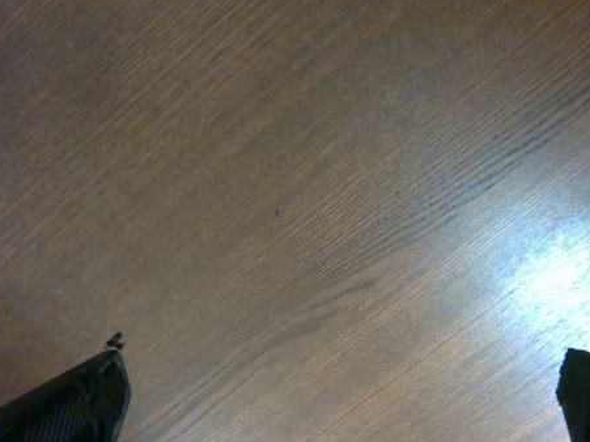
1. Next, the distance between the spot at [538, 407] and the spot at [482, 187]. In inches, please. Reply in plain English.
approx 7.5 inches
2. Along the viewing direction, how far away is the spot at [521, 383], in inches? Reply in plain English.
Depth: 12.6 inches.
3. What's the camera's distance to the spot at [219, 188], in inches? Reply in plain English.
11.5 inches, roughly.
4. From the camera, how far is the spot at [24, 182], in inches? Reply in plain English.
The spot at [24, 182] sits about 11.6 inches away.
